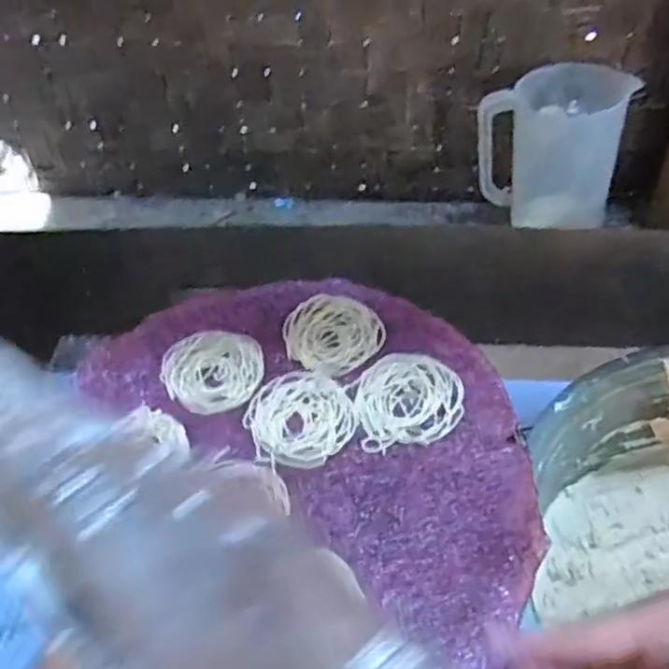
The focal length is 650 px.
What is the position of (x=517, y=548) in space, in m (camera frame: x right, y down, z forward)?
(0.116, 0.137, 0.414)

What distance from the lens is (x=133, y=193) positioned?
0.863m

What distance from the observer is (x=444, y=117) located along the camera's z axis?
0.740 m

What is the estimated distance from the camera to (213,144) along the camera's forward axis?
31.37 inches

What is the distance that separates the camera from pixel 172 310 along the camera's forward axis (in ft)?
1.846

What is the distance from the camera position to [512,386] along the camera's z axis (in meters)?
0.742

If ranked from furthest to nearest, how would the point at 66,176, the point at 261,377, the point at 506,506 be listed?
the point at 66,176, the point at 261,377, the point at 506,506

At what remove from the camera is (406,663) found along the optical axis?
0.186 meters

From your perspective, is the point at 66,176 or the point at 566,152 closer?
the point at 566,152

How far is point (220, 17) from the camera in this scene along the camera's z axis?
0.663 m

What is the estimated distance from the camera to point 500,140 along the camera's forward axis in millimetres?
691

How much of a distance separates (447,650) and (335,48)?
0.581m

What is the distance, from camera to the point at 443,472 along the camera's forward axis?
0.462 m

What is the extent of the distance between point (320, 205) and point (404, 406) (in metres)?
0.427

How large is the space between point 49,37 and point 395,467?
0.599 meters

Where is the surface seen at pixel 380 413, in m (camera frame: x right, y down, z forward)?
(0.035, 0.060, 0.493)

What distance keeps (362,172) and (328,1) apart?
0.705ft

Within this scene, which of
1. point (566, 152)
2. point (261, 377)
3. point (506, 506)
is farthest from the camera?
point (566, 152)

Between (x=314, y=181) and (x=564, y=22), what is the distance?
335 millimetres

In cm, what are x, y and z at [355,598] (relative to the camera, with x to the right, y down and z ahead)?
(0.6, 7.8, 19.3)

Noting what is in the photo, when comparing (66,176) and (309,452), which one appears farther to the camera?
(66,176)

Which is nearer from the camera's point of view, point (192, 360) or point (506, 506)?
point (506, 506)

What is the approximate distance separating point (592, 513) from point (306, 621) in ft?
1.632
